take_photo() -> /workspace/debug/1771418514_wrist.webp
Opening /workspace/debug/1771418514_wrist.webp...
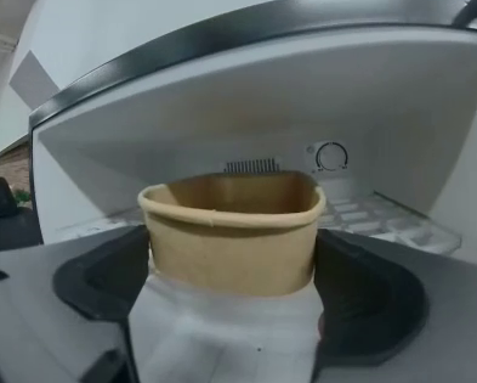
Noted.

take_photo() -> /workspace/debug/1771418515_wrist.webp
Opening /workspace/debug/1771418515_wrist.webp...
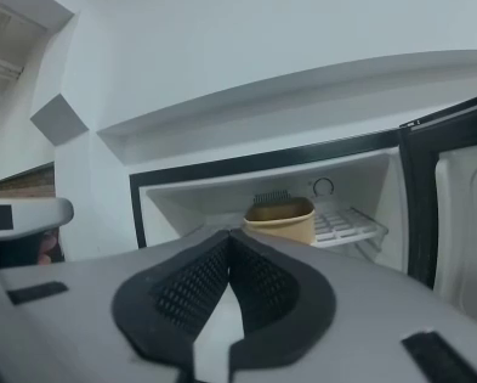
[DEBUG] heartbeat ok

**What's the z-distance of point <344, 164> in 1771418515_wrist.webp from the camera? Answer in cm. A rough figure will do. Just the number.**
22

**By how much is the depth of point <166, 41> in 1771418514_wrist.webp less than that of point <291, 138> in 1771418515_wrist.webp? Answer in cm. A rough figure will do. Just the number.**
57

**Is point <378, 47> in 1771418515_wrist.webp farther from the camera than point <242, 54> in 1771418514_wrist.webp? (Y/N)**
Y

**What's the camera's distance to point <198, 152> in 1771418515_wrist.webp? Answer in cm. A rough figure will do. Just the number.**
73

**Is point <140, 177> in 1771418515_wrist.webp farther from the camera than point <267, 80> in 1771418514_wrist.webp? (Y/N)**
Y

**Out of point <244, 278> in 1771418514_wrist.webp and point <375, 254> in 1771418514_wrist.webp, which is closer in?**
point <375, 254> in 1771418514_wrist.webp

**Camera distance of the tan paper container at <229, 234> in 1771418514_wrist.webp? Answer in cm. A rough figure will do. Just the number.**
7

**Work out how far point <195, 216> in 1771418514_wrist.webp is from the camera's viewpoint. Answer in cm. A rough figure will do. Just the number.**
7

